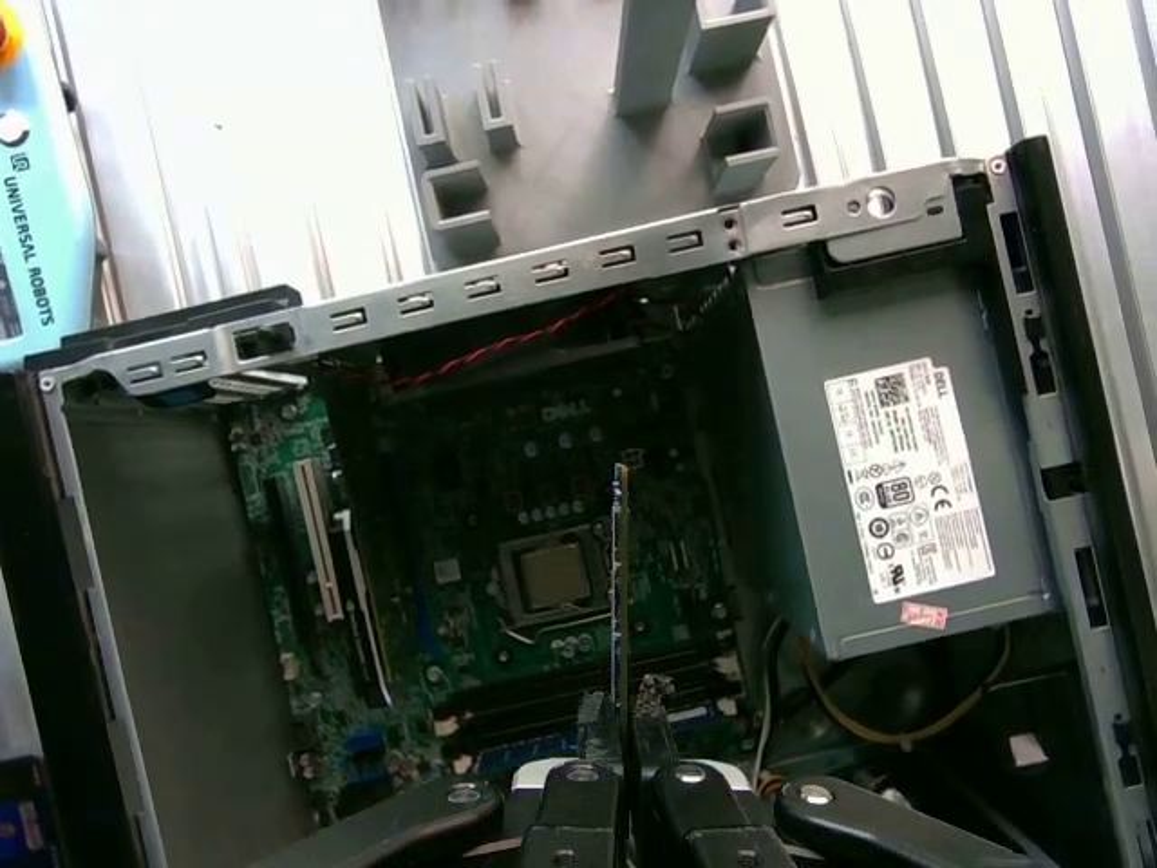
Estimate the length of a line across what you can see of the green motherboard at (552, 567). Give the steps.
Real size ≈ 24.4 cm
Edge pixels: (271, 613), (719, 540)
Size in the image = √((719 − 271)² + (613 − 540)²) = 454 px
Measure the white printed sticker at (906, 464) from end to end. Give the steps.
Real size ≈ 7.7 cm
Edge pixels: (884, 367), (935, 589)
Size in the image = √((935 − 884)² + (589 − 367)²) = 228 px
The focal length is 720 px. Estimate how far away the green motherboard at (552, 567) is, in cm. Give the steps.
Distance from the camera = focal length × real size / size in the image = 720 × 24.4 / 454 = 38.7 cm
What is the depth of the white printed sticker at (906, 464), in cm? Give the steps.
Distance from the camera = focal length × real size / size in the image = 720 × 7.7 / 228 = 24.3 cm
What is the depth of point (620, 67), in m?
0.347
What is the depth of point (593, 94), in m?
0.392
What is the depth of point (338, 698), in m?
0.385
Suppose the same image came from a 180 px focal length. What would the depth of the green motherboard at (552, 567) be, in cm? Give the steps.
Distance from the camera = focal length × real size / size in the image = 180 × 24.4 / 454 = 9.7 cm
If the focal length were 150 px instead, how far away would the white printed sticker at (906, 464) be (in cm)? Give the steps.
Distance from the camera = focal length × real size / size in the image = 150 × 7.7 / 228 = 5.1 cm
